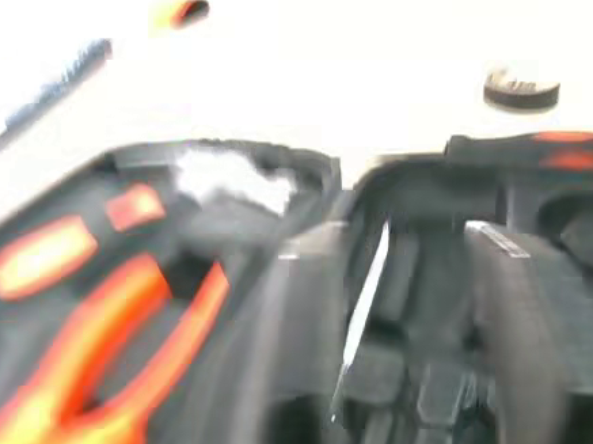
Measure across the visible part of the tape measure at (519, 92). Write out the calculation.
Actual size ≈ 4.9 cm
Edge pixels: (484, 83), (557, 102)
Size in the image = sqrt((557 - 484)^2 + (102 - 83)^2) = 75 px
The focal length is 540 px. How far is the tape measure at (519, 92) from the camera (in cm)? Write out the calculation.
Distance = focal length * actual size / size in the image = 540 * 4.9 / 75 = 35.3 cm
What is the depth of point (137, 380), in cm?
16.7
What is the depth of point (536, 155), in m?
0.27
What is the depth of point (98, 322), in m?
0.18
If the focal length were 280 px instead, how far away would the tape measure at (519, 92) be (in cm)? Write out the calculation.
Distance = focal length * actual size / size in the image = 280 * 4.9 / 75 = 18.3 cm
